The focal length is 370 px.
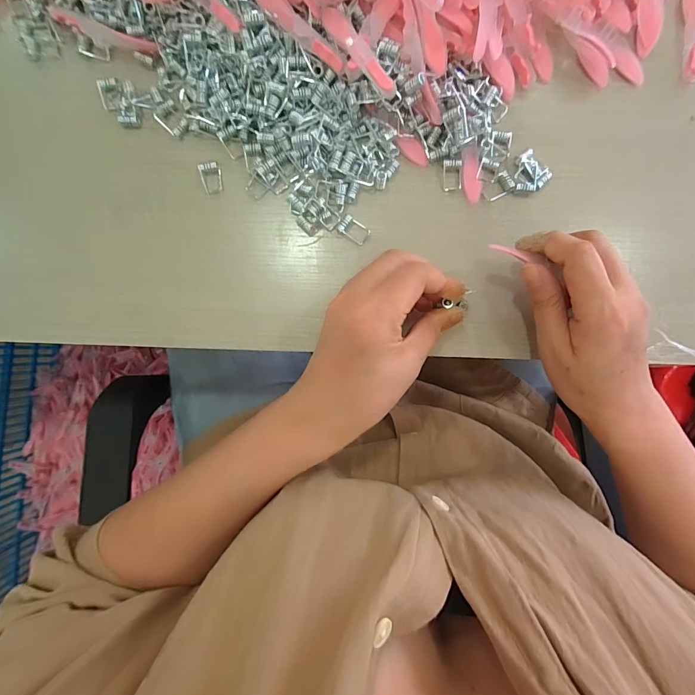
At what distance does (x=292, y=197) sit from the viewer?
10.67 inches

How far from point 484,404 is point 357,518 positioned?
0.695 ft

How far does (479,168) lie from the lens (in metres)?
0.260

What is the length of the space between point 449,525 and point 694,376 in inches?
20.39

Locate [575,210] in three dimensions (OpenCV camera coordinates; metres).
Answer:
(0.169, -0.102, 0.262)

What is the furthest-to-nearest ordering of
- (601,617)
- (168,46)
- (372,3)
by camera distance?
(168,46) > (372,3) > (601,617)

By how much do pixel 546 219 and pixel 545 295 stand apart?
79 mm

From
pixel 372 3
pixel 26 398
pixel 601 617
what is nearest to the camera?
pixel 601 617

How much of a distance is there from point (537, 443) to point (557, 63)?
0.326m

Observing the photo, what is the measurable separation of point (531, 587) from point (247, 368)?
0.324m

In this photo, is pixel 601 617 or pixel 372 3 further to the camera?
pixel 372 3

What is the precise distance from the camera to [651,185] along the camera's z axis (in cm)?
25.8

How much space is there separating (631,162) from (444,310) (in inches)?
7.44

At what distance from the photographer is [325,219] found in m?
0.272

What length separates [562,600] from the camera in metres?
0.174

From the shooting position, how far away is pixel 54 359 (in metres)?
0.836

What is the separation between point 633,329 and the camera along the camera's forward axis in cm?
19.9

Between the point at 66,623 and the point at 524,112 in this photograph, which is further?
the point at 524,112

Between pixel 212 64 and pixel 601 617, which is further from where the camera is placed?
pixel 212 64

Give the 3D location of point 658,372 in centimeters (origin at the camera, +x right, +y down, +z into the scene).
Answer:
(45.8, 3.5, 52.8)

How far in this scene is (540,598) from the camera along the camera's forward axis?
0.175m

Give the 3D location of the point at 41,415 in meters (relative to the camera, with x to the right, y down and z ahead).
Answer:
(-0.598, 0.129, 0.783)

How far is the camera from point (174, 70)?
0.920 ft
